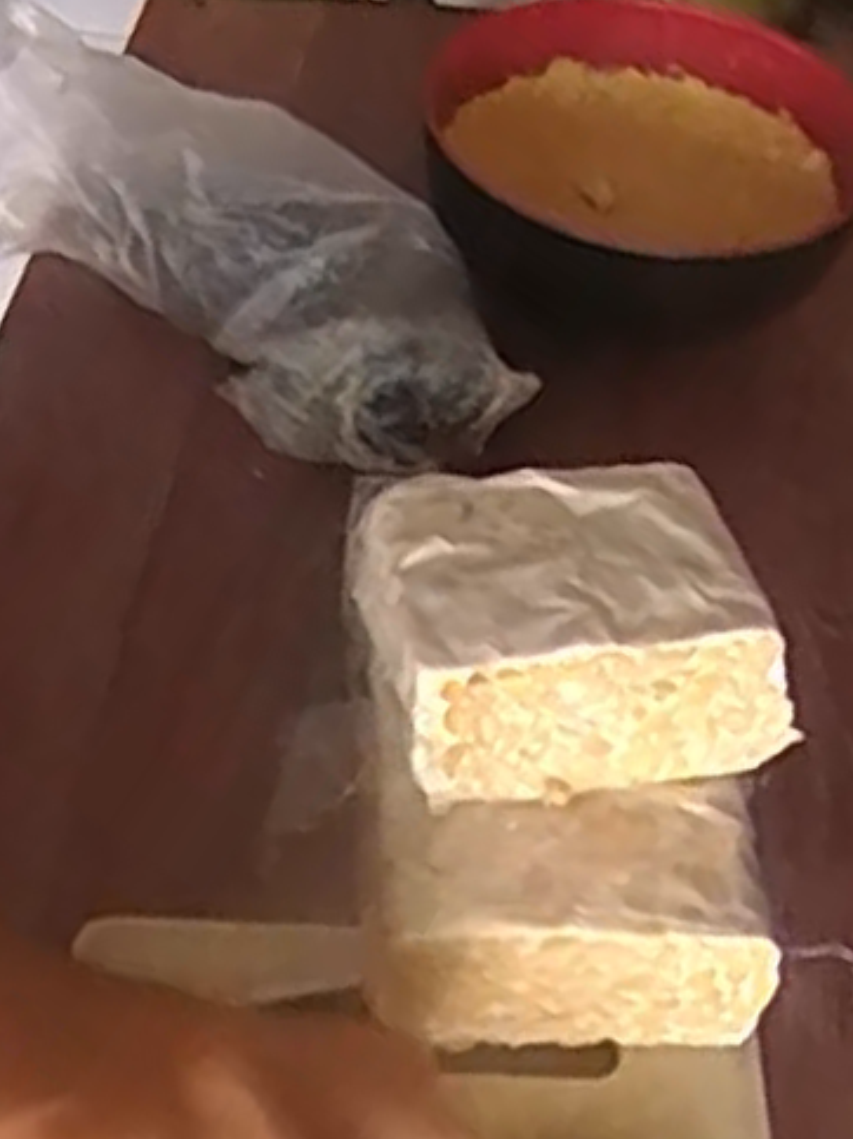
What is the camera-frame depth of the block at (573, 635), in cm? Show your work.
Opposite edges: (363, 635), (783, 638)
True size across the line of sight ≈ 9.1 cm
Size in the image = sqrt((783 - 363)^2 + (638 - 635)^2) = 420 px
Focal length ≈ 1530 px
Depth = focal length * true size / size in the image = 1530 * 9.1 / 420 = 33.1 cm
